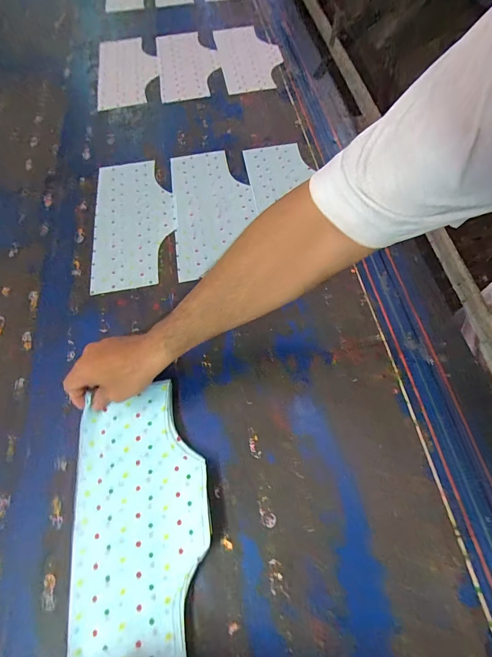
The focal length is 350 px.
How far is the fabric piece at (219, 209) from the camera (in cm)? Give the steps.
Edge pixels: (190, 155), (197, 280)
True span ≈ 23.2 cm
Apparent span = √((197 − 190)² + (280 − 155)²) = 125 px
Distance from the camera = focal length × true span ÷ apparent span = 350 × 23.2 ÷ 125 = 65.0 cm
